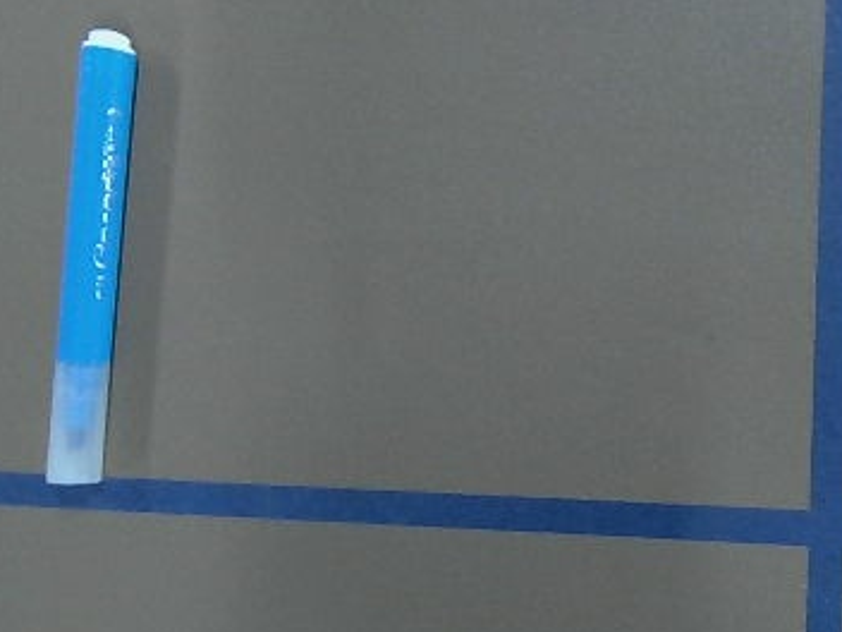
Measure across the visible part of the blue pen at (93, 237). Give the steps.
Actual span ≈ 13.3 cm
Edge pixels: (72, 481), (111, 31)
Apparent span = √((111 - 72)² + (481 - 31)²) = 452 px
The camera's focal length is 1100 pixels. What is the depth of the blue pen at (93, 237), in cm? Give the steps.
Distance = focal length × actual span / apparent span = 1100 × 13.3 / 452 = 32.4 cm
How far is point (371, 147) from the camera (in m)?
0.33
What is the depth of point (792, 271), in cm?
31.3
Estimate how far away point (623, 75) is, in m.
0.32
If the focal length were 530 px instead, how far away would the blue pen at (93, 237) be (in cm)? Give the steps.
Distance = focal length × actual span / apparent span = 530 × 13.3 / 452 = 15.6 cm
